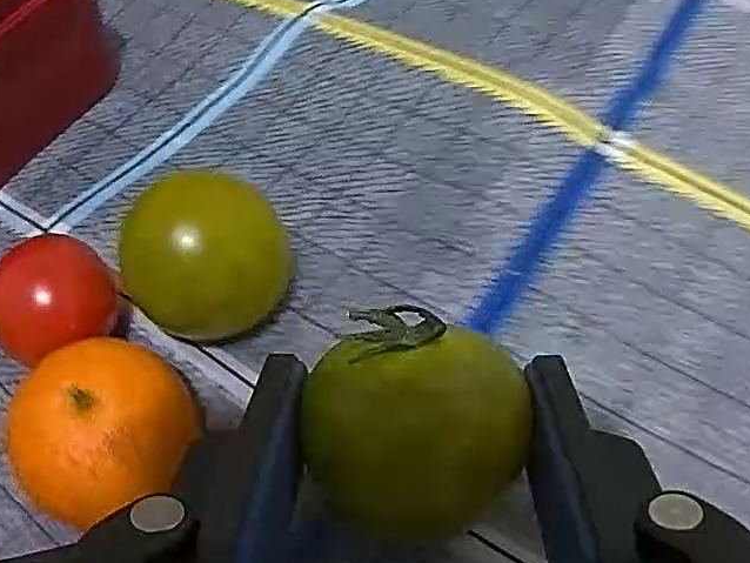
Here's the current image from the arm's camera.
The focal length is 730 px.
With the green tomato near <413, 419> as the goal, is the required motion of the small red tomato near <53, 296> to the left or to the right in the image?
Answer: Right.
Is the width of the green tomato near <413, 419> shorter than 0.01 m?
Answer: No.
